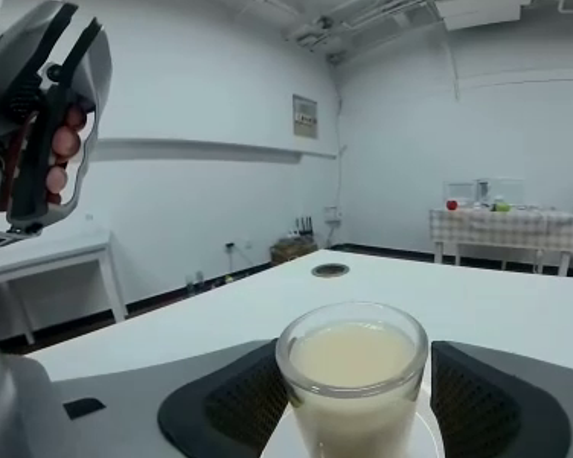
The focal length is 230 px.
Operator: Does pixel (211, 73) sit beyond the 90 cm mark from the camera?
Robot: Yes.
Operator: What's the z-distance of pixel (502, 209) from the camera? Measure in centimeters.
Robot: Roughly 108.1 cm from the viewpoint.
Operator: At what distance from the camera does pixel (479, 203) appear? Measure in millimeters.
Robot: Roughly 1574 mm.
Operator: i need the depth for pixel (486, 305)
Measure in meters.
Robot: Looks like 0.193 m.
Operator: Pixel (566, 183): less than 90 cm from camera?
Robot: No.
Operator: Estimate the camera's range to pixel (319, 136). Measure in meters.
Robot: It's about 3.103 m away.
